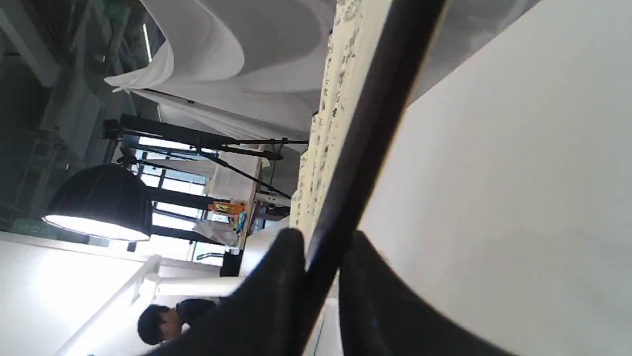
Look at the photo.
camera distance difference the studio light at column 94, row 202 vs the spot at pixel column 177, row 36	1.25m.
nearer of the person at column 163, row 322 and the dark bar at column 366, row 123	The dark bar.
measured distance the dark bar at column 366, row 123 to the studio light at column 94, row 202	3.63m.
